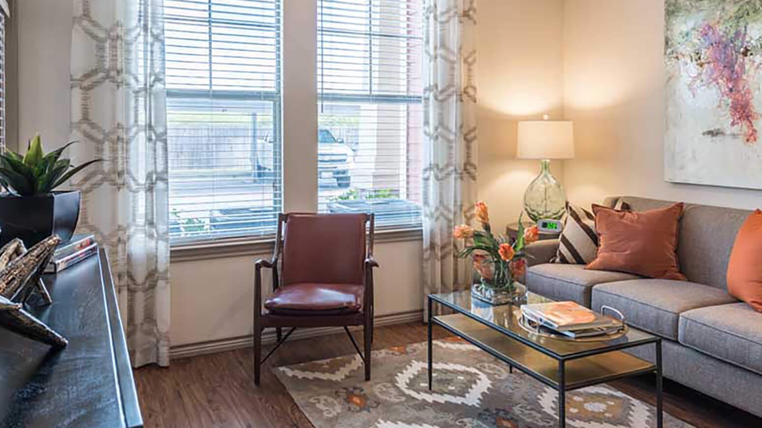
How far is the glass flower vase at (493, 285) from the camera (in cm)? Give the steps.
Endpoints: (470, 288), (525, 288)
Actual size ≈ 27.0 cm
Apparent size = 525 - 470 = 55 px
Focal length ≈ 650 px
Distance from the camera = focal length · actual size / apparent size = 650 · 27.0 / 55 = 319.1 cm
